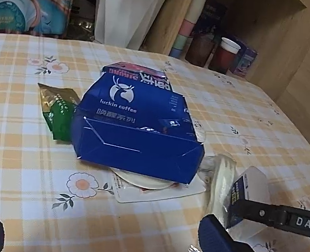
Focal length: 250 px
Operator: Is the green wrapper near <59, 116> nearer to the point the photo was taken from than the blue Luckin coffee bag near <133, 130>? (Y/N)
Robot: N
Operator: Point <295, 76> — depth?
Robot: 812 mm
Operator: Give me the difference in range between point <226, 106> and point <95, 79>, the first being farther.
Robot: 140 mm
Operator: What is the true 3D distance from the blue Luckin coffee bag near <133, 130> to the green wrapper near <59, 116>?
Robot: 103 mm
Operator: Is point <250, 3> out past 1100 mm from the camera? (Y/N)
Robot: N
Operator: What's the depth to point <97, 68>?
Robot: 422 mm
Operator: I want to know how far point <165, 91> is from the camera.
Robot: 342 mm
